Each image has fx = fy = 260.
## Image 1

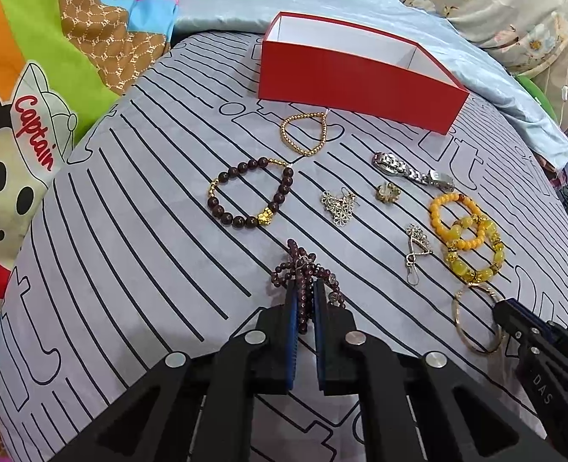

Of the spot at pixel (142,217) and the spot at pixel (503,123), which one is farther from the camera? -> The spot at pixel (503,123).
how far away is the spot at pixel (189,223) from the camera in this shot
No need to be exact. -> 165 millimeters.
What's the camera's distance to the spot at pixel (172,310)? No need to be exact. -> 135 millimeters.
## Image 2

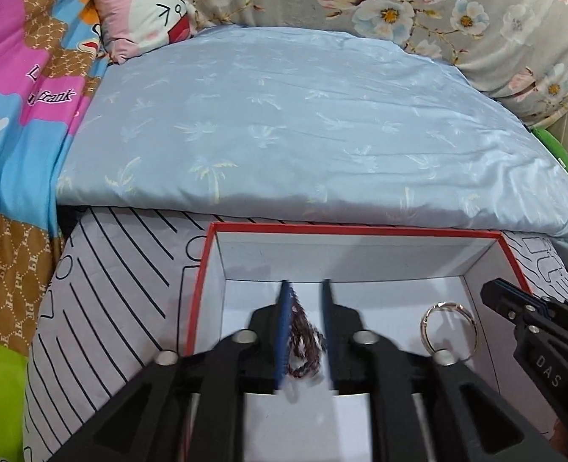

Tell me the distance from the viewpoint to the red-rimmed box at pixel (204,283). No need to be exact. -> 129 millimeters.
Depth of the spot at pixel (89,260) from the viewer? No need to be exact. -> 187 millimeters.
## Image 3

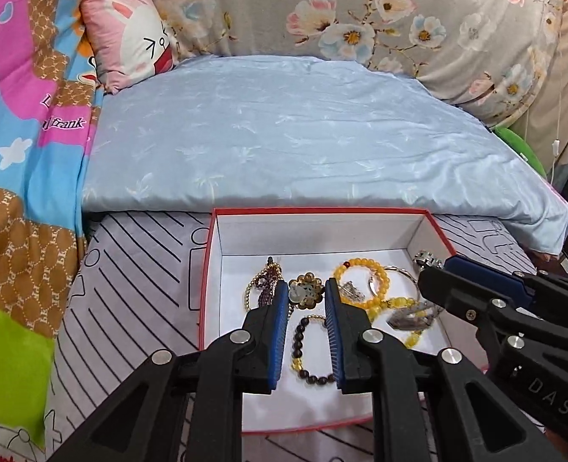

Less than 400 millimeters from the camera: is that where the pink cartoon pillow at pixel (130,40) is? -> No.
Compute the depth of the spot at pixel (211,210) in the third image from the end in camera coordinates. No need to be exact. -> 172 millimeters.
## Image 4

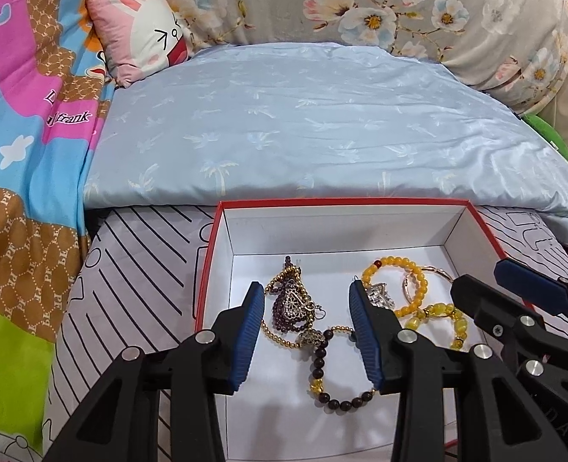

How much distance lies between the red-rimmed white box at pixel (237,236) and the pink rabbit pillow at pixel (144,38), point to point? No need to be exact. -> 711 millimeters.
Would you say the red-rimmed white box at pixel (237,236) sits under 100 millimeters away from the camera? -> No.
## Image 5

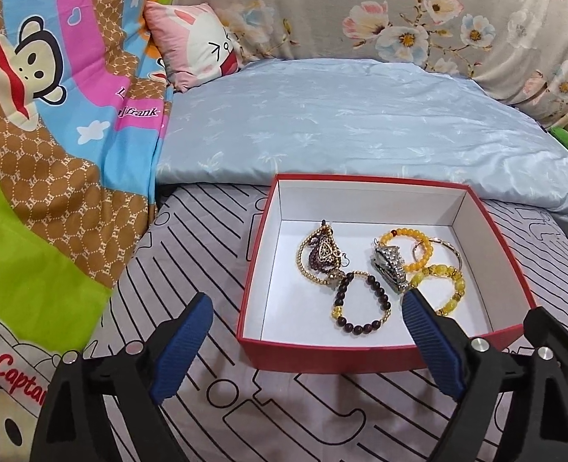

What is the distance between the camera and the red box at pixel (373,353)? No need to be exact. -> 138 millimeters.
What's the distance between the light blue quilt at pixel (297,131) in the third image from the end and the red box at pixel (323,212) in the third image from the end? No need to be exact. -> 237 millimeters.
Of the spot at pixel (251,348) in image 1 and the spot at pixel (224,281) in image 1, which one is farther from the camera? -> The spot at pixel (224,281) in image 1.
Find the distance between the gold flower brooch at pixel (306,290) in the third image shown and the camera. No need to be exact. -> 129 millimeters.
